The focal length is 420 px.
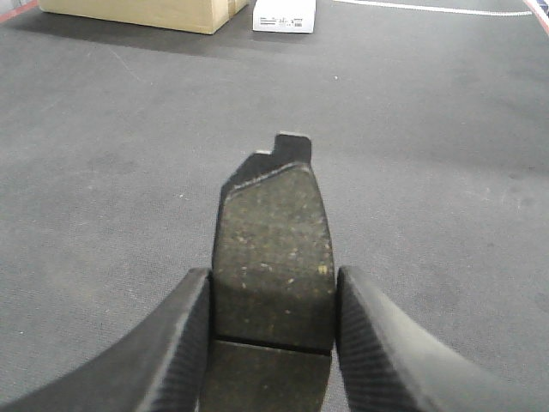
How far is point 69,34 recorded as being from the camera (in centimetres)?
94.1

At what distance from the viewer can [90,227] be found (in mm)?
496

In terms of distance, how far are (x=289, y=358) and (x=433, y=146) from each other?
1.932ft

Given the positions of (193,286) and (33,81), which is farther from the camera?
(33,81)

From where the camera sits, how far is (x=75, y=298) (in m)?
0.422

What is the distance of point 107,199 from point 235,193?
0.465m

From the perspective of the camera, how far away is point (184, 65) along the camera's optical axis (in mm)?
833

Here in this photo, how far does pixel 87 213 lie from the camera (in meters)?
0.514

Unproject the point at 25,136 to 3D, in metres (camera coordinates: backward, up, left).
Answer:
(-0.637, 0.083, 0.370)

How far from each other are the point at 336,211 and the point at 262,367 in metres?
0.422

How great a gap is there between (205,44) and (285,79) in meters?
0.232

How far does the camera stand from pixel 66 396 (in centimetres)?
6.0

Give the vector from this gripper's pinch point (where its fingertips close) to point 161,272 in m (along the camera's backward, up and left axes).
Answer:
(-0.327, -0.055, 0.118)

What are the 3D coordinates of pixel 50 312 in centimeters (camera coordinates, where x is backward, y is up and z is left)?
(-40.9, -11.6, 21.4)

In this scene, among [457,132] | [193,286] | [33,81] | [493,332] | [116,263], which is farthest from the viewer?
[33,81]

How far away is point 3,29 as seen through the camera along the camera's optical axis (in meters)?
0.961

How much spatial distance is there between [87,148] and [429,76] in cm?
62.5

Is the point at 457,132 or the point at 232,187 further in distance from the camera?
the point at 457,132

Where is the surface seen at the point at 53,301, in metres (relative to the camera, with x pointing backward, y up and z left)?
(-0.418, -0.107, 0.215)

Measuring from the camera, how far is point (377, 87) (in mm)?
781

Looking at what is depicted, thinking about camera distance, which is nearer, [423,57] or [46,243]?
[46,243]

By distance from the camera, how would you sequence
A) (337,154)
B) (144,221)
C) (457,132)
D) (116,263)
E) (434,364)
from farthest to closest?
(457,132) → (337,154) → (144,221) → (116,263) → (434,364)

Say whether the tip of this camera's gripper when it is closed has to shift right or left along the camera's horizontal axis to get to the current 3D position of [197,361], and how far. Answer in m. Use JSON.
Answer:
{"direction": "left", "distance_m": 0.018}

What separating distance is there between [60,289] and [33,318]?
36mm

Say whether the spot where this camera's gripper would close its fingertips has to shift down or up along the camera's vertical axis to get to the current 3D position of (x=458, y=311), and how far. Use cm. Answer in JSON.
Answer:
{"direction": "down", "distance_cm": 8.7}

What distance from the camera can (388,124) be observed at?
26.98 inches

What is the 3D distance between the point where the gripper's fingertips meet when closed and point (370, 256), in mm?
368
